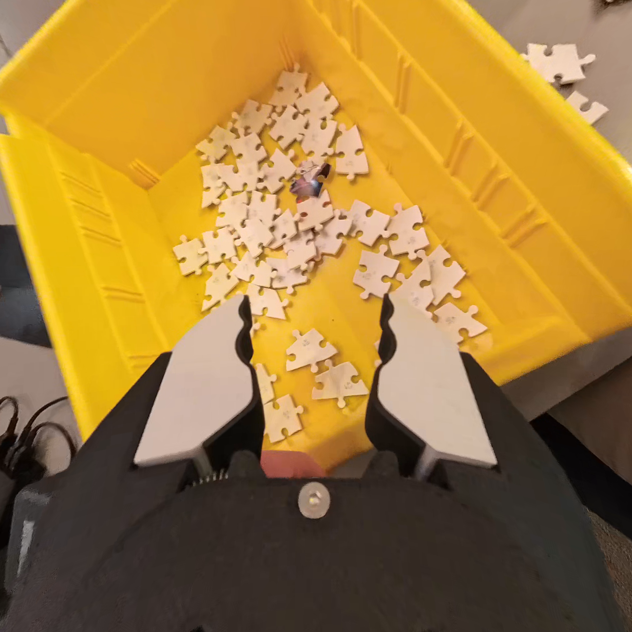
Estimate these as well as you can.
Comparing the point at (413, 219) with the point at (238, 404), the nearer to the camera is the point at (238, 404).
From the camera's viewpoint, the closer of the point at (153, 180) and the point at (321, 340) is the point at (321, 340).
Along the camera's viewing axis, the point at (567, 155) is 8cm out.
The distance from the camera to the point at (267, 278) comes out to 21cm.
